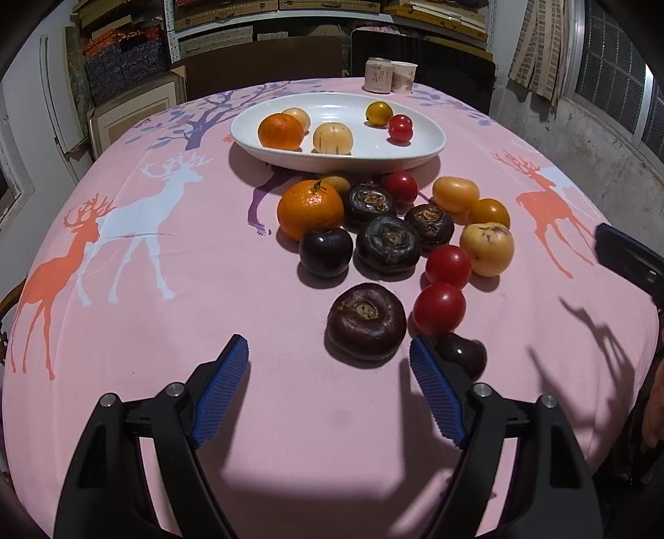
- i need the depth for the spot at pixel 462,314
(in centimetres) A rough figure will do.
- roughly 13 cm
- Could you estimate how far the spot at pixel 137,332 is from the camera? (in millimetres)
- roughly 129 mm
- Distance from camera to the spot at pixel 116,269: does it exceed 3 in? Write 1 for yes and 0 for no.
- 1
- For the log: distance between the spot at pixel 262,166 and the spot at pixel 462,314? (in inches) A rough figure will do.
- roughly 9 in
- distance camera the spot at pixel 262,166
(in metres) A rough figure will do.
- roughly 0.25 m
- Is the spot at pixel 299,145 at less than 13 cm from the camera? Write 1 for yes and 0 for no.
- 0
